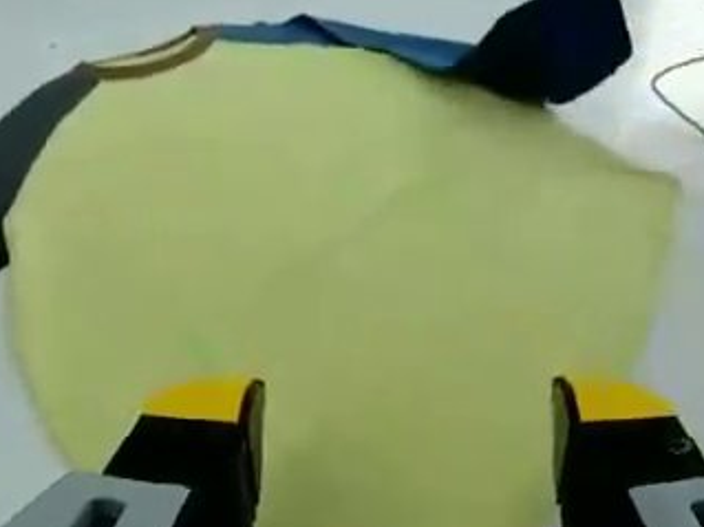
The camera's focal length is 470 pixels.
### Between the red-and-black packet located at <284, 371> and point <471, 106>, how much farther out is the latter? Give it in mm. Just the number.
not in this picture

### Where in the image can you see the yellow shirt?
<334, 217>

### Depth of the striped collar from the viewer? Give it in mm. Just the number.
353

